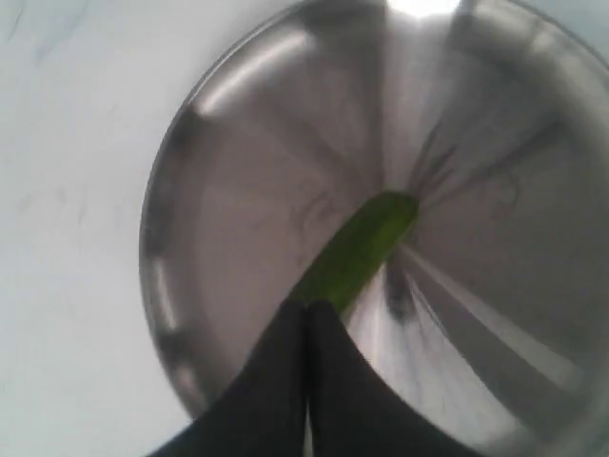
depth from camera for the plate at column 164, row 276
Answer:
The depth is 26.4 centimeters.
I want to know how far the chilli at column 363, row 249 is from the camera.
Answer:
Estimated at 23.8 centimeters.
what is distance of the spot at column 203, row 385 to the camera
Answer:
I'd say 25.2 centimeters.
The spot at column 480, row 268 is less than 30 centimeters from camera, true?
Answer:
yes
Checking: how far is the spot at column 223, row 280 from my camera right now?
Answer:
The spot at column 223, row 280 sits about 26.1 centimeters away.
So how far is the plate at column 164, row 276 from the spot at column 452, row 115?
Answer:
approx 18.2 centimeters
